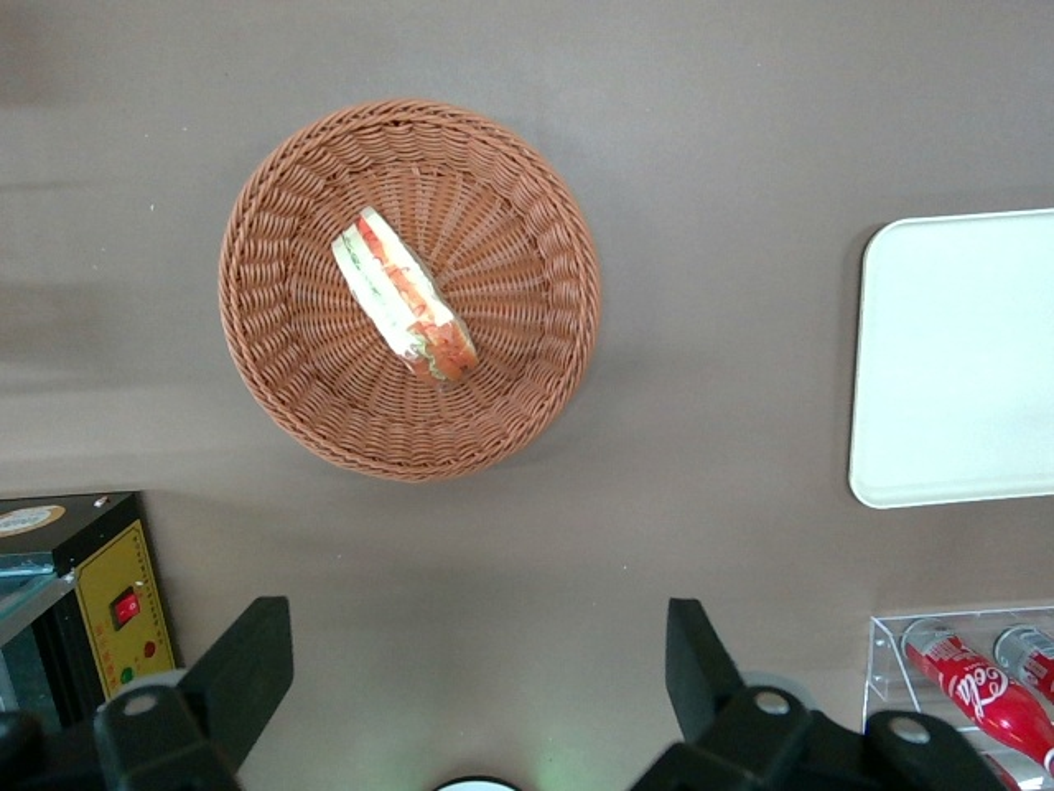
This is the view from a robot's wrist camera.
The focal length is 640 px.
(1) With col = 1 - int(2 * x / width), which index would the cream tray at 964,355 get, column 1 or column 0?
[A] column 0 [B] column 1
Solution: A
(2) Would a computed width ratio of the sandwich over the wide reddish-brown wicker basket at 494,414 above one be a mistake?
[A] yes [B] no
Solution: A
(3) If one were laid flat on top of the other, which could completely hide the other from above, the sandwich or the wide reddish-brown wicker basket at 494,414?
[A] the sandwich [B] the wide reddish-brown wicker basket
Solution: B
